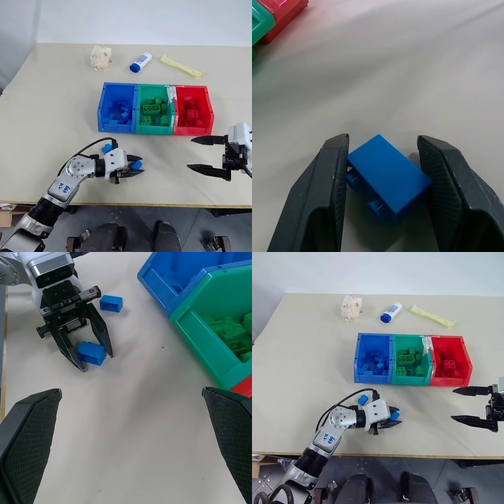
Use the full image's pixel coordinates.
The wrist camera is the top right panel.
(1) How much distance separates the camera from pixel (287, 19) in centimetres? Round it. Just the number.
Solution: 24
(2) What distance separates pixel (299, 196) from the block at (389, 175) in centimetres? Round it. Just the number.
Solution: 4
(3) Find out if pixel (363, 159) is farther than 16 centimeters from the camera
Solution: nope
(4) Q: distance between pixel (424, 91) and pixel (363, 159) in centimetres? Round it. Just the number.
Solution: 7
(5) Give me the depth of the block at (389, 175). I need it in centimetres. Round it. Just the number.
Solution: 9
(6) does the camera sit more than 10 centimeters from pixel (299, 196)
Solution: nope
